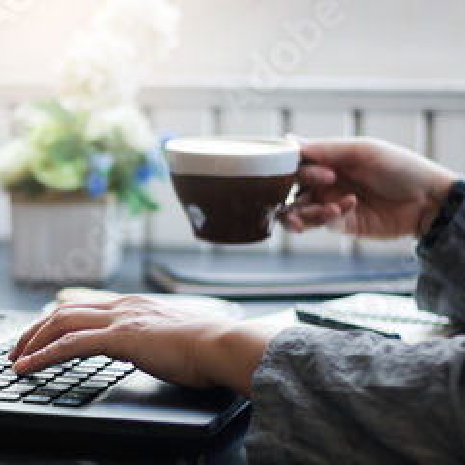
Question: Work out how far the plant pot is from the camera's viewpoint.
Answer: Estimated at 5 ft.

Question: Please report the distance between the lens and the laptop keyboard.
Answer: Approximately 3 ft.

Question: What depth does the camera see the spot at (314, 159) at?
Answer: Depth: 4 ft.

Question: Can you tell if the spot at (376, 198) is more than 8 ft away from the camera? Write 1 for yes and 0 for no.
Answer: 0

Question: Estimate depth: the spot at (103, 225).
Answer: I'd say 5 ft.

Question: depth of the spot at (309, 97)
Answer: The spot at (309, 97) sits about 6 ft away.

